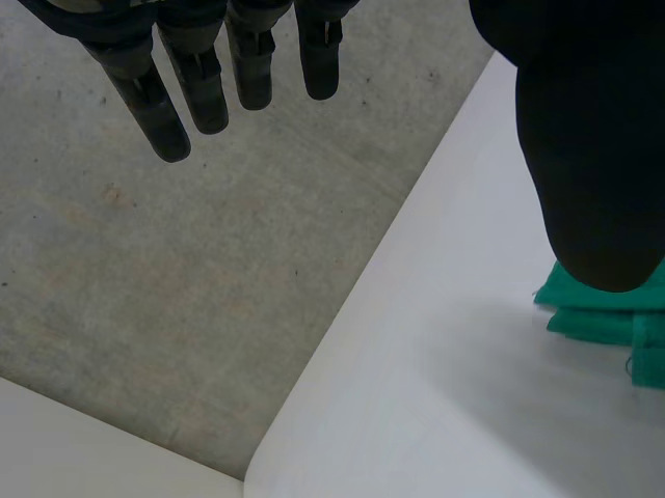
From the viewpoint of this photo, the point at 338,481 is 42.1 centimeters away.
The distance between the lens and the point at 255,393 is 70.1 centimeters.
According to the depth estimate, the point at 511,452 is 26.0 centimeters from the camera.
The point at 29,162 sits 59.4 centimeters from the camera.
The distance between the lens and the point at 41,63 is 58.6 centimeters.
